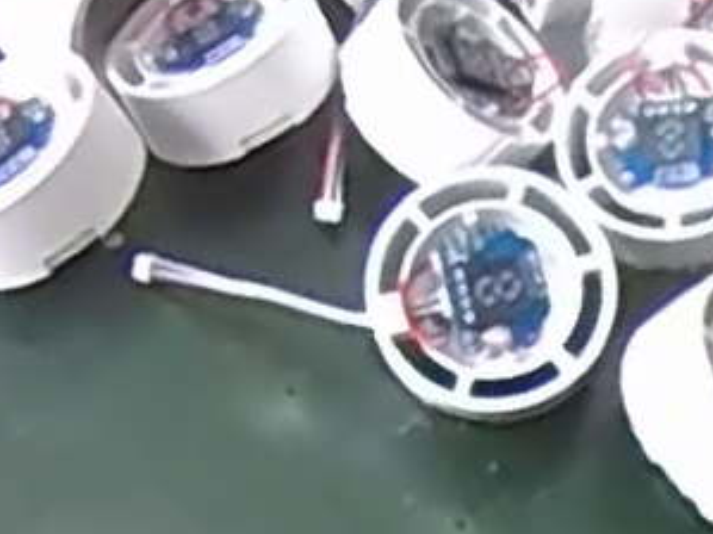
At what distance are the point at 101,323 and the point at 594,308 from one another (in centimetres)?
11.5

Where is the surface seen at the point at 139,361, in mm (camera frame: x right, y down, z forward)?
(-50, 22, 407)

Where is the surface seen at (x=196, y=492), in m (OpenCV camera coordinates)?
(-0.035, 0.049, 0.384)

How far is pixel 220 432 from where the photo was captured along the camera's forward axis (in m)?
0.394

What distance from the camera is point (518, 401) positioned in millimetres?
390

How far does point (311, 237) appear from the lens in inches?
17.04

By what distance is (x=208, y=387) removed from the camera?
15.83 inches

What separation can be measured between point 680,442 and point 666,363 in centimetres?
1.7

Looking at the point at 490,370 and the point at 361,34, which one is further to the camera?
the point at 361,34

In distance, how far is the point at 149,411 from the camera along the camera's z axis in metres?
0.398

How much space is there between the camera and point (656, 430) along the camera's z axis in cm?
37.4

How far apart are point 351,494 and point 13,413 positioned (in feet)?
0.256

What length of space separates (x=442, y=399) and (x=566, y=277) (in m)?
0.042

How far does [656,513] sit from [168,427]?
0.110 metres

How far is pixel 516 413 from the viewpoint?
0.393m

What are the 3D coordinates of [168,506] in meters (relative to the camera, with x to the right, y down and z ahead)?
(-0.041, 0.052, 0.382)

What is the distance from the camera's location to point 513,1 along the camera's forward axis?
1.504 ft

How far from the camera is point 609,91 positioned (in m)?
0.431
